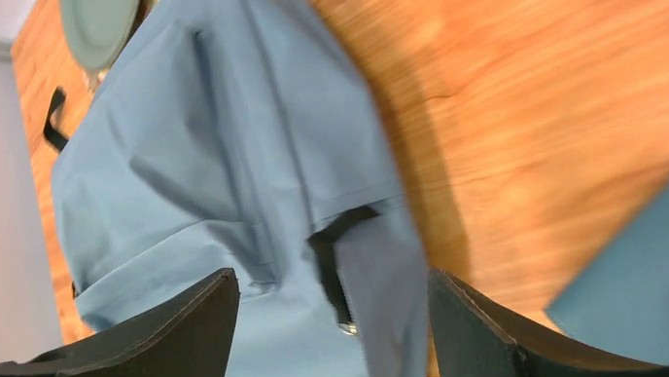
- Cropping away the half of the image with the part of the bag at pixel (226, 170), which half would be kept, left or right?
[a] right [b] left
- a
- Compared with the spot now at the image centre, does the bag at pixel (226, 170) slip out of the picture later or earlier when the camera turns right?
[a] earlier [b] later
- a
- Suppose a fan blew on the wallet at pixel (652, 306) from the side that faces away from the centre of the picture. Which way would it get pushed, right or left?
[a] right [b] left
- b
